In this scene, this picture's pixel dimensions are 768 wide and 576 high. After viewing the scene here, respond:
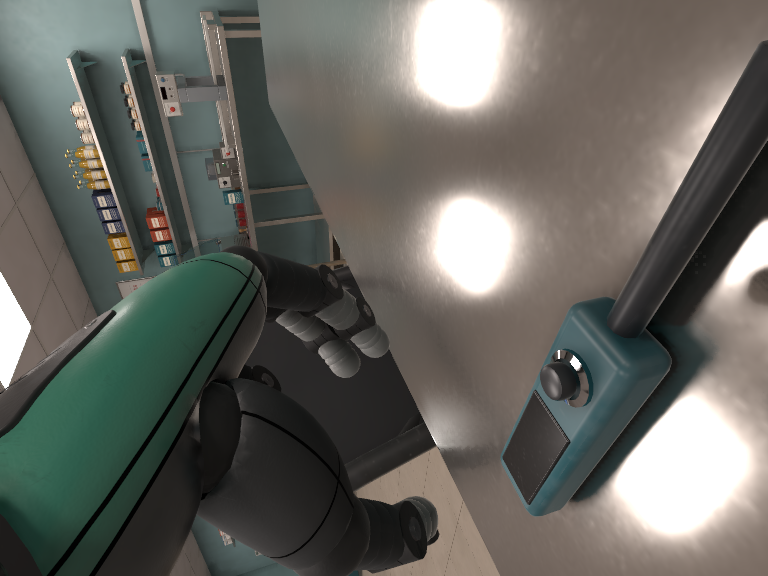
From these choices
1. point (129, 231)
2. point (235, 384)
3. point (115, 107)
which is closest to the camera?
point (235, 384)

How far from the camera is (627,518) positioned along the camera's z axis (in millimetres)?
194

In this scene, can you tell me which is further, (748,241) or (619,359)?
(619,359)

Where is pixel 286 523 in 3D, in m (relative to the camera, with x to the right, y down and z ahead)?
(-0.020, 0.049, 0.098)

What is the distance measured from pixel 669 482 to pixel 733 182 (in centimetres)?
11.1

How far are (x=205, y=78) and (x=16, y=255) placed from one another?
1704 mm

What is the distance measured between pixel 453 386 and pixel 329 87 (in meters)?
0.39

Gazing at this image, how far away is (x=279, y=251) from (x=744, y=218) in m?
4.66

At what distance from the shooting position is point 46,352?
3.21 metres

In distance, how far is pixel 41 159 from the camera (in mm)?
3517

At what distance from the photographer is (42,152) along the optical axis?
137.50 inches

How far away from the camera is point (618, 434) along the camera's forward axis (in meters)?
0.18

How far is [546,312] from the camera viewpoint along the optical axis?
0.22m

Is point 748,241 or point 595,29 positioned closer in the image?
point 748,241

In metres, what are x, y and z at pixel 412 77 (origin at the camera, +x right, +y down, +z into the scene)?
(0.020, -0.146, 0.324)

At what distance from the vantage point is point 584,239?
0.19 m

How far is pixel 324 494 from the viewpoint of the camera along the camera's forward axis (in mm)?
103

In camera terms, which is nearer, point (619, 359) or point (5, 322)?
point (619, 359)

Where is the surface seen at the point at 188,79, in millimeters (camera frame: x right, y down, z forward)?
(-1347, -1437, 3229)

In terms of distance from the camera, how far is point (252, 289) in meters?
0.12

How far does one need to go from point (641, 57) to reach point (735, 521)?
15.0 cm

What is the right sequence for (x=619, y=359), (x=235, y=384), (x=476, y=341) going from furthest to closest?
(x=476, y=341) → (x=619, y=359) → (x=235, y=384)

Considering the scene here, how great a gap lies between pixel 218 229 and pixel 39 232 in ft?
4.36
